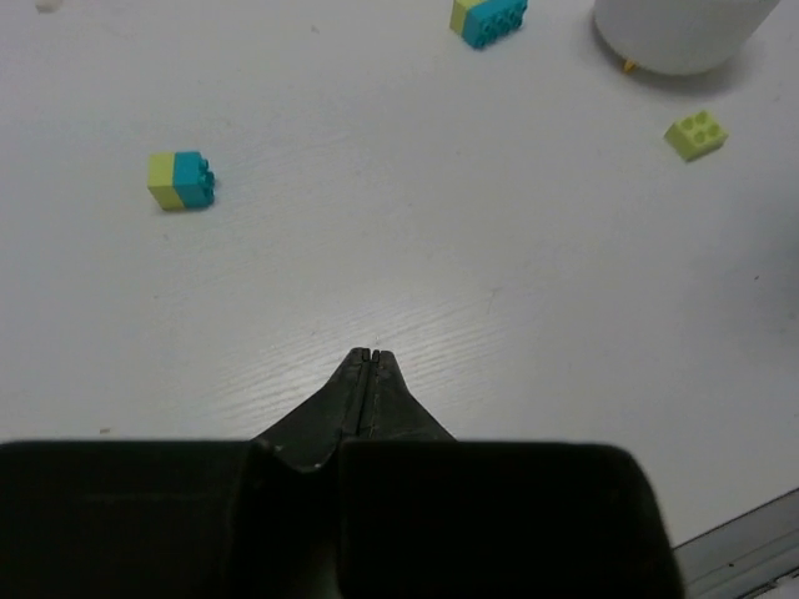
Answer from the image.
[request] If the robot picked up the green brick seen at x=694, y=136, would it need to carry it left or right to reach the pale yellow-green brick seen at x=162, y=162?
(a) left (b) right
[reply] (a)
[request] Is a 70 cm forward movement of the gripper going to undershoot the green brick seen at x=694, y=136 with the fingertips?
(a) No (b) Yes
[reply] (a)
